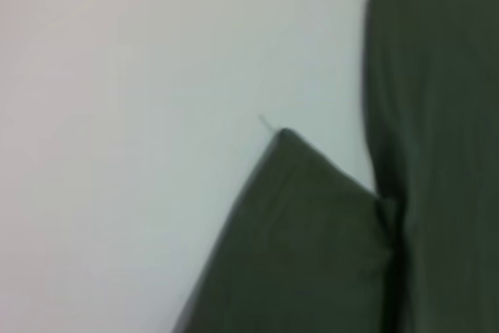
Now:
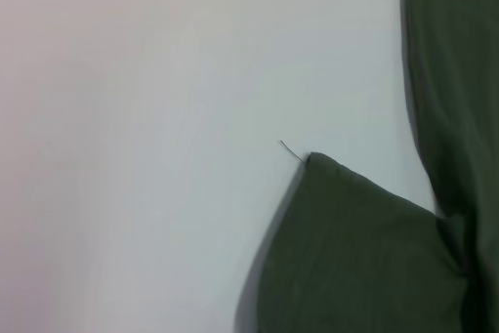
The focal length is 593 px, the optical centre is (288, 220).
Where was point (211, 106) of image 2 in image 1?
[208, 76]
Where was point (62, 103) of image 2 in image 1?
[92, 53]
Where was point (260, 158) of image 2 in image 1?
[243, 126]
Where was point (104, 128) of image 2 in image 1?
[124, 80]
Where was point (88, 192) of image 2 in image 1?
[109, 130]
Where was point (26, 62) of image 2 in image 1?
[65, 14]
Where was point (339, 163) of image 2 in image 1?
[304, 140]
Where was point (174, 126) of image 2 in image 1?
[178, 87]
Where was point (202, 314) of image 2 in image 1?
[190, 242]
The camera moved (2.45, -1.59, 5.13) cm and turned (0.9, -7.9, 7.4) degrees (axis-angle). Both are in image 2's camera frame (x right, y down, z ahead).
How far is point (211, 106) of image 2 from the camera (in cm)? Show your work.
Same point in image 1: (208, 76)
Lens distortion: small
Without the rotation = (208, 76) rotated by (-0.9, 7.9, -7.4) degrees = (273, 93)
Shift in x = 273 - 211 = 62 px
Pixels from centre = 273 - 288 = -15 px
Depth = (focal length × move right - pixels from centre × move ahead) / shift = (593 × 2.45 - (-15) × 5.13) / 62 = (1452.85 - (-76.95)) / 62 = 1529.8 / 62 = 24.7 cm
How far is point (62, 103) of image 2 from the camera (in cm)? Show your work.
Same point in image 1: (92, 53)
Lens distortion: small
Without the rotation = (92, 53) rotated by (-0.9, 7.9, -7.4) degrees = (161, 89)
Shift in x = 161 - 62 = 99 px
Pixels from centre = 161 - 288 = -127 px
Depth = (focal length × move right - pixels from centre × move ahead) / shift = (593 × 2.45 - (-127) × 5.13) / 99 = (1452.85 - (-651.51)) / 99 = 2104.36 / 99 = 21.3 cm
